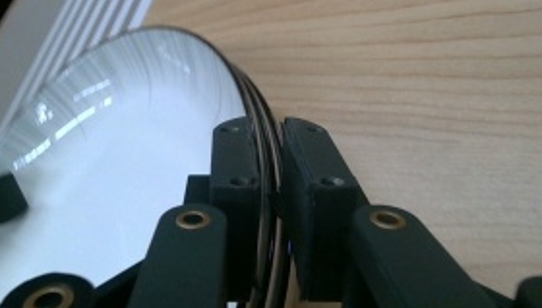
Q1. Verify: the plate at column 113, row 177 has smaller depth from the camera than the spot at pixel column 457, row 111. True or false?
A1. false

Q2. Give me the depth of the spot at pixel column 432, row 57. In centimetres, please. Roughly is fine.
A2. It's about 15 centimetres away.

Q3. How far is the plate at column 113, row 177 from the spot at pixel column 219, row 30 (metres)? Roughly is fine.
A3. Approximately 0.10 metres.

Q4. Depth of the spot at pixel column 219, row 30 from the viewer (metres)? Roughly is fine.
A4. I'd estimate 0.22 metres.

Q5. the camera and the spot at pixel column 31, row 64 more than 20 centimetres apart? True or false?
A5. true

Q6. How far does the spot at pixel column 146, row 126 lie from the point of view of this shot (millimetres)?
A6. The depth is 180 millimetres.

